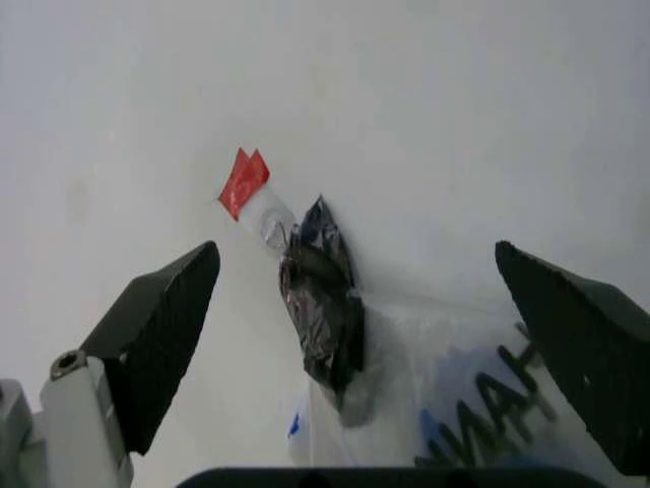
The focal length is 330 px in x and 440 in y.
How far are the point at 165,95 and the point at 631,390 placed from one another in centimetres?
34.4

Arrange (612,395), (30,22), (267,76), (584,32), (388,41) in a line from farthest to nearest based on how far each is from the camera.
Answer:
(30,22) → (267,76) → (388,41) → (584,32) → (612,395)

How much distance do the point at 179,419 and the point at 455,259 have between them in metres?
0.392

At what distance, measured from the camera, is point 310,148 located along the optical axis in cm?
25.9

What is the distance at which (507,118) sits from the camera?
0.656 feet

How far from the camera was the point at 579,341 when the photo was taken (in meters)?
0.085

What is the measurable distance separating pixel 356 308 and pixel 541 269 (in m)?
0.156

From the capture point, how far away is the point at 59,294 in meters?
0.481

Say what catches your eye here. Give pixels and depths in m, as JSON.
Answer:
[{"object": "red tape", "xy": [243, 182], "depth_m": 0.295}, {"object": "black bag", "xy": [322, 306], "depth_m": 0.260}]

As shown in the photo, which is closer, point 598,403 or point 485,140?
point 598,403

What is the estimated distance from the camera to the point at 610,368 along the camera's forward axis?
0.076 metres

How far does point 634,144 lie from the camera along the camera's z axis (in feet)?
0.589

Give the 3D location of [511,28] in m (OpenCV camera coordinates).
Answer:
(0.108, -0.094, 0.188)

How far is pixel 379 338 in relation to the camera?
0.802 feet

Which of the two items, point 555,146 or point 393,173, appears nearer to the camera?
point 555,146

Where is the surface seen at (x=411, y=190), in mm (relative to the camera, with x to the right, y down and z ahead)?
(63, -30, 235)

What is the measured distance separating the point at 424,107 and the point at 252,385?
27.6 cm

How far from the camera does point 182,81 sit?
0.292 meters
